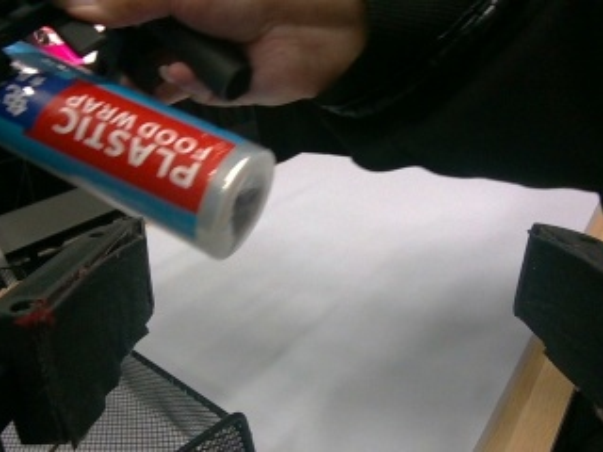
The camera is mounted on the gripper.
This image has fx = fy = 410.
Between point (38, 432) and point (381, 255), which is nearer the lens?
point (38, 432)
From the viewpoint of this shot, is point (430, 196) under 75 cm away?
yes
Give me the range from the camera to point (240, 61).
19.5 cm
